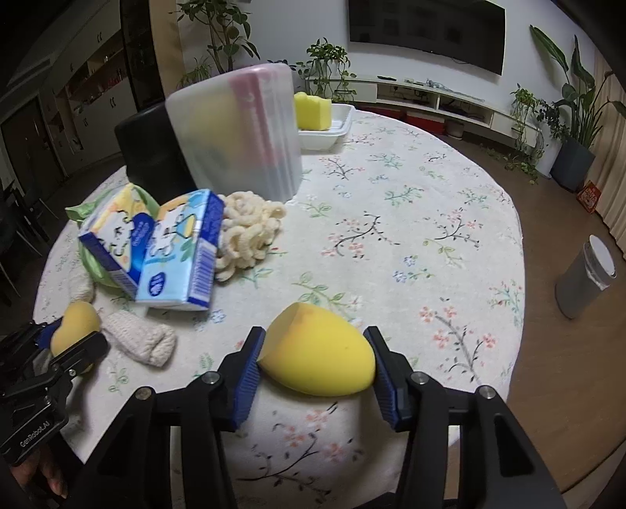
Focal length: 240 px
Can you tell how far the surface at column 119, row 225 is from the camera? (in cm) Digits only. 11.3
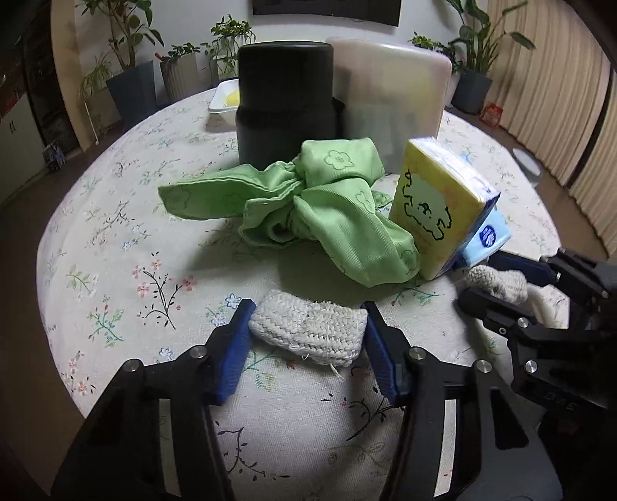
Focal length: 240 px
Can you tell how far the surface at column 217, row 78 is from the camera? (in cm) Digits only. 140.8
